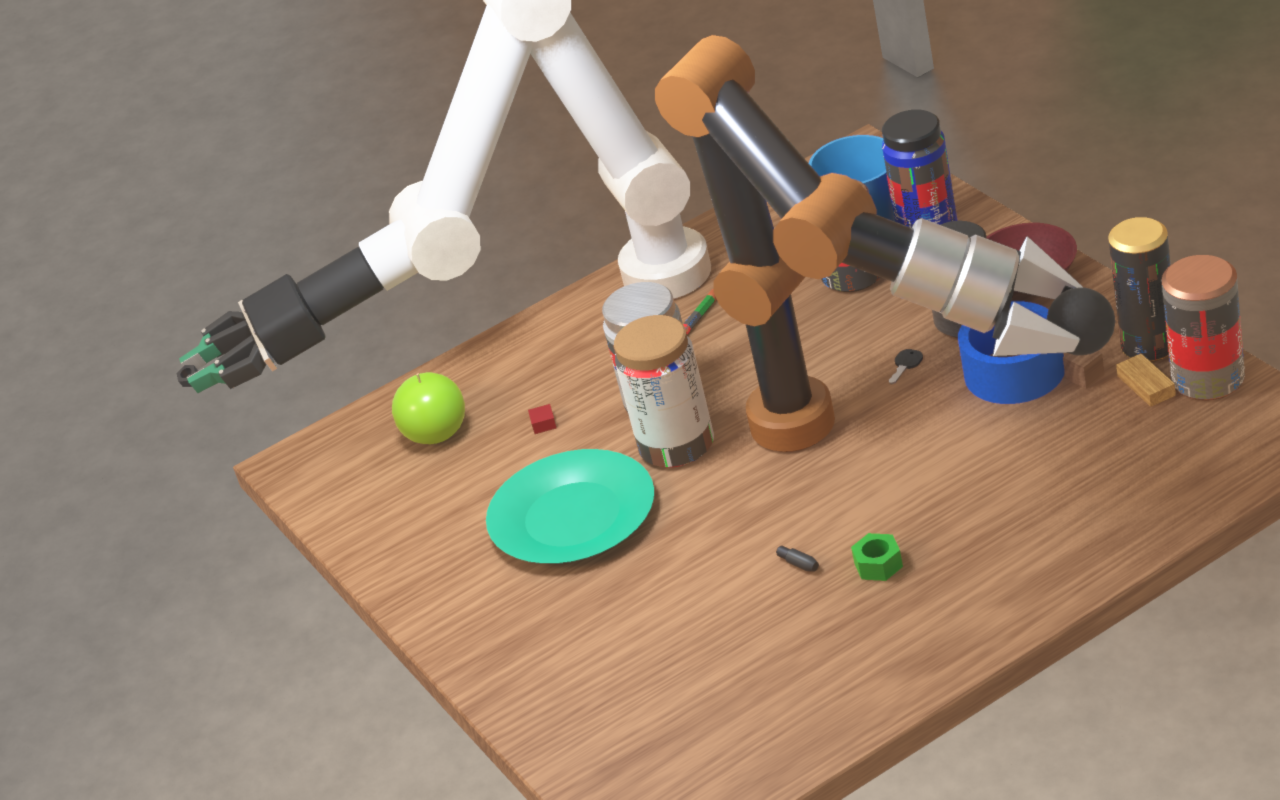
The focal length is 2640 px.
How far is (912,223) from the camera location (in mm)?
2640

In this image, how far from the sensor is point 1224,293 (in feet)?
7.651

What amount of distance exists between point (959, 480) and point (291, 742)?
59.80 inches

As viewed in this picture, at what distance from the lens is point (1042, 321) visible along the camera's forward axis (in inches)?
85.22

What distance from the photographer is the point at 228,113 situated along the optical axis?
16.562 ft

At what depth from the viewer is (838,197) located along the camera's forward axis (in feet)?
7.144

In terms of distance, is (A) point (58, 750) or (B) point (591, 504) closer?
(B) point (591, 504)

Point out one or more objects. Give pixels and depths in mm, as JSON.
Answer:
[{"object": "block", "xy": [1084, 368], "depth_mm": 2439}, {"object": "jar", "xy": [918, 168], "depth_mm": 2596}]

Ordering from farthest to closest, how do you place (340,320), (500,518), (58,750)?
(340,320) → (58,750) → (500,518)

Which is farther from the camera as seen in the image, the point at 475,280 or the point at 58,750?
the point at 475,280

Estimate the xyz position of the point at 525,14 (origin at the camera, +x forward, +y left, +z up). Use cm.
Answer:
(246.7, 10.7, 36.1)

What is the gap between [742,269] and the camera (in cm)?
235.2

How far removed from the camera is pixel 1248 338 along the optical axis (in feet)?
12.798

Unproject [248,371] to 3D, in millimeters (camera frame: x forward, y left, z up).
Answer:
(2559, 380, 28)

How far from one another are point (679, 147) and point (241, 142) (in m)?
0.880

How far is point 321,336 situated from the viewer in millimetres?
2576

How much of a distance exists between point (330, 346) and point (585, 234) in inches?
18.67

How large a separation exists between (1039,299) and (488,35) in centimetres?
59.3
